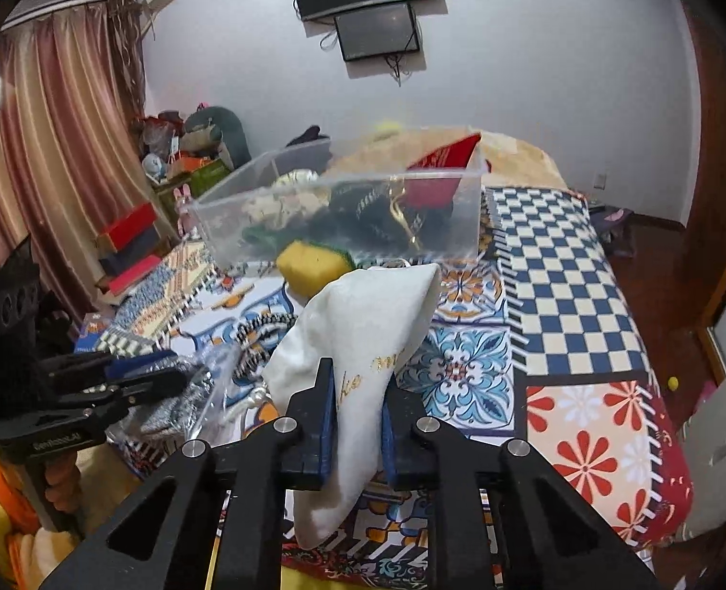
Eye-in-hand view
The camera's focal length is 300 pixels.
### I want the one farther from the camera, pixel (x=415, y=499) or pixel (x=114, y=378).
Pixel (x=114, y=378).

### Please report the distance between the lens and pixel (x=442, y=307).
188 mm.

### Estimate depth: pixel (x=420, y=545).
86 mm.

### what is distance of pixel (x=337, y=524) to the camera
80 mm.

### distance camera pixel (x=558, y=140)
1210 mm.

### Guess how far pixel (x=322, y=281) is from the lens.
181 mm.

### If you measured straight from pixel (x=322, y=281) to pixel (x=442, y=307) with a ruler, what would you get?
78 mm.

